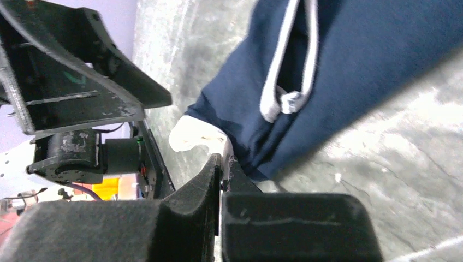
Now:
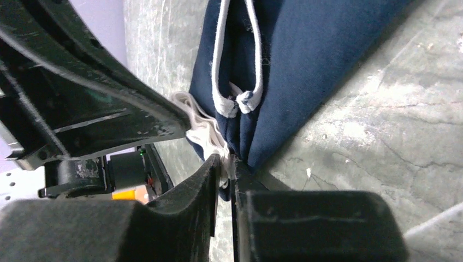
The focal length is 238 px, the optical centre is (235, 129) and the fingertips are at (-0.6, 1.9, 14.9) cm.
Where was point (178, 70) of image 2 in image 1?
[197, 63]
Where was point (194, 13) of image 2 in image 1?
[227, 9]
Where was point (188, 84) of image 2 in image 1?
[207, 78]
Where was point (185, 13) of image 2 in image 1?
[216, 8]
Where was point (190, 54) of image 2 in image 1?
[215, 48]
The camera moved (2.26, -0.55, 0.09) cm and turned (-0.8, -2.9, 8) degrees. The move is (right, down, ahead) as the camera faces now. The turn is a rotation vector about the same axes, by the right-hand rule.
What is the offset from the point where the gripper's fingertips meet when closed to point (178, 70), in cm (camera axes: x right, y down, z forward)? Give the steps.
In image 1: (197, 63)
Lens distortion: small
With the camera's turn undone = (197, 63) rotated by (0.8, 2.9, -8) degrees = (200, 65)
Parallax in x = 200 − 178 = 22 px
Pixels from centre = 200 − 235 = -35 px
Depth = (focal length × move right − pixels from centre × move ahead) / parallax = (238 × 2.26 − (-35) × 0.09) / 22 = (537.88 − (-3.15)) / 22 = 541.03 / 22 = 24.6 cm
Right of the camera = (x − centre x) × depth / focal length = (178 − 235) × 24.6 / 238 = -5.9 cm
Down from the camera = (y − centre y) × depth / focal length = (70 − 129) × 24.6 / 238 = -6.1 cm
From the fingertips = (right, down, depth) − fingertips = (-5.9, -6.1, 24.6) − (-0.6, 1.9, 14.9) = (-5.3, -8.0, 9.7) cm
Between the fingers? no
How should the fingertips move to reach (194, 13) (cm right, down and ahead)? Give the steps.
In image 1: (227, 9)
Lens distortion: small
With the camera's turn undone = (227, 9) rotated by (0.8, 2.9, -8) degrees = (222, 7)
Parallax in x = 222 − 194 = 28 px
Pixels from centre = 222 − 235 = -13 px
Depth = (focal length × move right − pixels from centre × move ahead) / parallax = (238 × 2.26 − (-13) × 0.09) / 28 = (537.88 − (-1.17)) / 28 = 539.05 / 28 = 19.3 cm
Right of the camera = (x − centre x) × depth / focal length = (194 − 235) × 19.3 / 238 = -3.3 cm
Down from the camera = (y − centre y) × depth / focal length = (13 − 129) × 19.3 / 238 = -9.4 cm
From the fingertips = (right, down, depth) − fingertips = (-3.3, -9.4, 19.3) − (-0.6, 1.9, 14.9) = (-2.7, -11.3, 4.4) cm
Between the fingers? no
